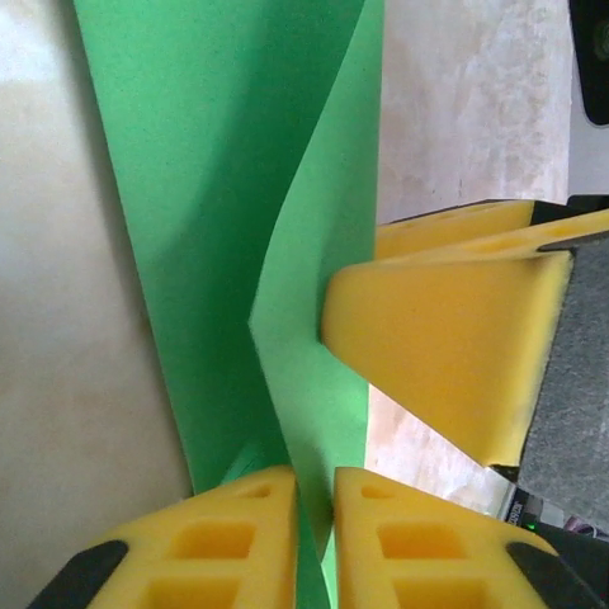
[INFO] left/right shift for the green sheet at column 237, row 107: Left by 1.4 centimetres
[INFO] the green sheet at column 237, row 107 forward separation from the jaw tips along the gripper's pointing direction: 2.6 centimetres
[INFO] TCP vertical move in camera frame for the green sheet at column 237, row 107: Up
